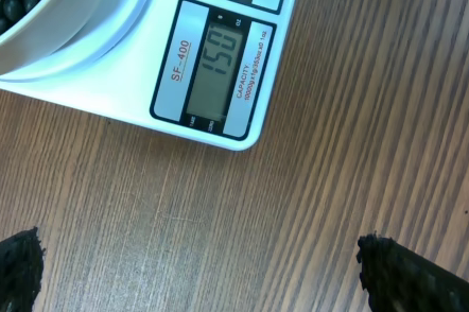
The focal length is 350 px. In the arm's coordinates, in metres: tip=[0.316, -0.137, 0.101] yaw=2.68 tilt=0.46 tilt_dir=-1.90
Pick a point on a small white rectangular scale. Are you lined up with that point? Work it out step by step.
Small white rectangular scale: pixel (181, 81)
Spot straight below the gripper: (220, 187)
Offset right in the picture ≈ -0.021 m
Offset up in the picture ≈ 0.060 m
Picture right, in the arm's axes = (cos(yaw), sin(yaw)) = (cos(2.68), sin(2.68)) = (-0.895, 0.445)
Picture up, in the arm's axes = (-sin(yaw), cos(yaw)) = (-0.445, -0.895)
Move = offset right · picture right + offset up · picture up = -0.021 · (-0.895, 0.445) + 0.060 · (-0.445, -0.895) = (-0.008, -0.063) m
New position = tip + move = (0.316, -0.137) + (-0.008, -0.063) = (0.308, -0.200) m
Distance to move = √((-0.008)² + (-0.063)²) = 0.064 m
Lined up (within 0.02 m)? 0.064 ≥ 0.02, so no
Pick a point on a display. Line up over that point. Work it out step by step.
Display: pixel (210, 93)
Spot straight below the gripper: (220, 187)
Offset right in the picture ≈ -0.005 m
Offset up in the picture ≈ 0.053 m
Picture right, in the arm's axes = (cos(yaw), sin(yaw)) = (cos(2.68), sin(2.68)) = (-0.895, 0.445)
Picture up, in the arm's axes = (-sin(yaw), cos(yaw)) = (-0.445, -0.895)
Move = offset right · picture right + offset up · picture up = -0.005 · (-0.895, 0.445) + 0.053 · (-0.445, -0.895) = (-0.019, -0.050) m
New position = tip + move = (0.316, -0.137) + (-0.019, -0.050) = (0.297, -0.187) m
Distance to move = √((-0.019)² + (-0.050)²) = 0.053 m
Lined up already (within 0.02 m)? 0.053 ≥ 0.02, so no
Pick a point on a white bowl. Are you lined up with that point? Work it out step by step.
White bowl: pixel (56, 18)
Spot straight below the gripper: (220, 187)
Offset right in the picture ≈ -0.054 m
Offset up in the picture ≈ 0.072 m
Picture right, in the arm's axes = (cos(yaw), sin(yaw)) = (cos(2.68), sin(2.68)) = (-0.895, 0.445)
Picture up, in the arm's axes = (-sin(yaw), cos(yaw)) = (-0.445, -0.895)
Move = offset right · picture right + offset up · picture up = -0.054 · (-0.895, 0.445) + 0.072 · (-0.445, -0.895) = (0.016, -0.088) m
New position = tip + move = (0.316, -0.137) + (0.016, -0.088) = (0.332, -0.225) m
Distance to move = √(0.016² + (-0.088)²) = 0.089 m
Lined up (within 0.02 m)? 0.089 ≥ 0.02, so no
